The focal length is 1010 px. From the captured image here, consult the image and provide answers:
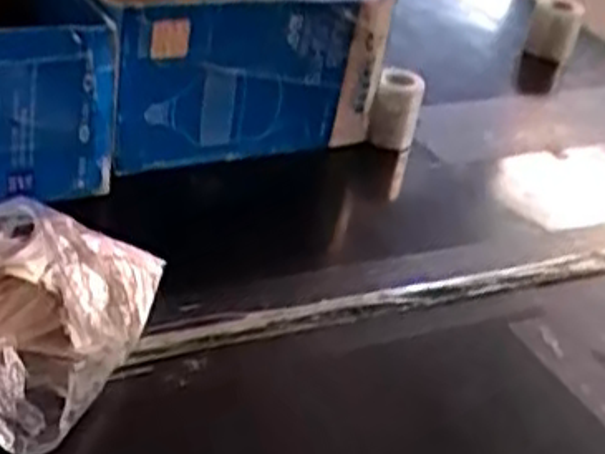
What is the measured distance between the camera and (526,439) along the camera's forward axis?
2.285 feet

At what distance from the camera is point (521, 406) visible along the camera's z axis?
2.367 ft

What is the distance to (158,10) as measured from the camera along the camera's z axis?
849 millimetres

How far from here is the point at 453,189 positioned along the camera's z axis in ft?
3.559

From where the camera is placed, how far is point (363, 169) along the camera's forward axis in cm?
104.2

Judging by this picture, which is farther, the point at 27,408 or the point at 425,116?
the point at 425,116

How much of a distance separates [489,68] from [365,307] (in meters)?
0.813

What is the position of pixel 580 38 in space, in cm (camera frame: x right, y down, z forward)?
(36.2, -24.6, 135.0)

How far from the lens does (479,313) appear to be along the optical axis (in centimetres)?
80.0

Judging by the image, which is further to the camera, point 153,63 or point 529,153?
point 529,153

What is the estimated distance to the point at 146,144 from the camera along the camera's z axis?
890mm

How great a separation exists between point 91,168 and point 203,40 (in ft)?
0.490

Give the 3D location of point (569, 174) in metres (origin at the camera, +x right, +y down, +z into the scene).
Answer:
(0.269, -0.053, 1.051)

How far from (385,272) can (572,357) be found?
157 millimetres

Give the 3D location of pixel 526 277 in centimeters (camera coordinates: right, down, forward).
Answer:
(18.4, 4.2, 85.7)

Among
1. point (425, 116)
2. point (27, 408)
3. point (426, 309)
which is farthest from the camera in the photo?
point (425, 116)

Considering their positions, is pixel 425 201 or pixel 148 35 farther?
pixel 425 201

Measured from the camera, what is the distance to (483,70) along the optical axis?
1.502m

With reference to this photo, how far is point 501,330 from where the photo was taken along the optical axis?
78.7 centimetres

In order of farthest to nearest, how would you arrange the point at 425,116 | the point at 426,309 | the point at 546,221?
the point at 425,116
the point at 546,221
the point at 426,309

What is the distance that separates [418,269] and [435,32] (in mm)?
627

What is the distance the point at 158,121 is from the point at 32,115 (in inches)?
5.51

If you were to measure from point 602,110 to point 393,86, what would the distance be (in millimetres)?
313
